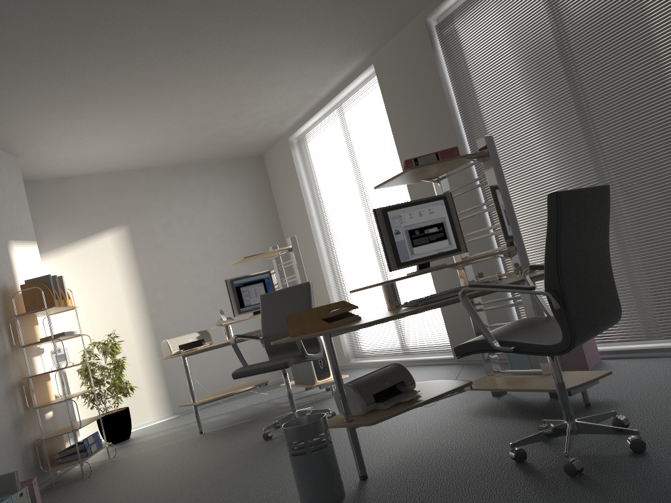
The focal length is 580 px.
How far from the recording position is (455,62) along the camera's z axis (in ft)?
15.6

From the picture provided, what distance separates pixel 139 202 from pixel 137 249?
23.2 inches

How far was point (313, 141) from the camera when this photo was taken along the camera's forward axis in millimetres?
6914

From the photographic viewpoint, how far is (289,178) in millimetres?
7422

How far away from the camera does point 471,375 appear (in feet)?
15.1

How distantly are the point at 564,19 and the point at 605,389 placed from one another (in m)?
2.38

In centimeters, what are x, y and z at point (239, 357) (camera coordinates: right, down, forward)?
(-73, 81, 440)

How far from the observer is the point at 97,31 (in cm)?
388

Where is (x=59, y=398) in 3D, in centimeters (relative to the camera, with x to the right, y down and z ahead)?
(-239, 127, 502)

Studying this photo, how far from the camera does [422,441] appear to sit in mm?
3146

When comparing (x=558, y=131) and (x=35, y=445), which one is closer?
(x=558, y=131)

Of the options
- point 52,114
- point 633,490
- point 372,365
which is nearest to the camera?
point 633,490

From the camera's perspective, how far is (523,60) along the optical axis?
4181mm

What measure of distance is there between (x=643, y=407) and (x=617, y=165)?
1641mm

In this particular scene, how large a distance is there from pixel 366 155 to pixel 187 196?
2.57 m

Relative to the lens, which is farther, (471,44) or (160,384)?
(160,384)

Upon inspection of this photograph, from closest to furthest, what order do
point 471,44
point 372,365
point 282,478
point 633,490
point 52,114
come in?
point 633,490
point 282,478
point 471,44
point 52,114
point 372,365

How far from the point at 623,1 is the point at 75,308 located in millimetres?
4861

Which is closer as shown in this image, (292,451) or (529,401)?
(292,451)

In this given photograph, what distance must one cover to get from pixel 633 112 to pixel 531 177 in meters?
0.88

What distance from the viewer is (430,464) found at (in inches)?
108

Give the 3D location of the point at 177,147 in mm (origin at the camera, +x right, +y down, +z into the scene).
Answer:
(-1821, -1195, 6685)

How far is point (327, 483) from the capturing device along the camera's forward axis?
8.38ft
